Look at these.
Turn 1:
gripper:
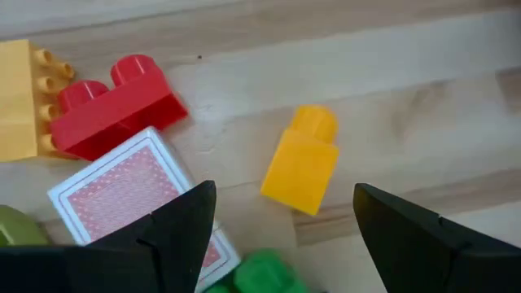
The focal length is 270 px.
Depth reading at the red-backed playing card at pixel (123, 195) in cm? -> 14.1 cm
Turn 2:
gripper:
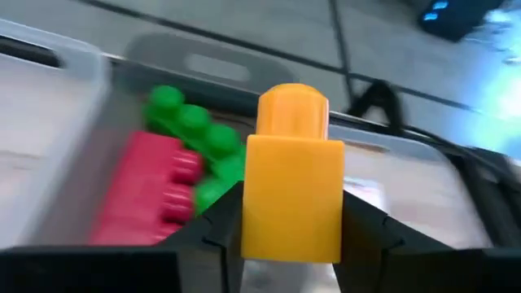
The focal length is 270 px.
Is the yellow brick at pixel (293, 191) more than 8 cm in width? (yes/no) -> No
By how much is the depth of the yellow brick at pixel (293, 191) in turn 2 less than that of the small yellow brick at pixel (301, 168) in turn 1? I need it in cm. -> 5.0 cm
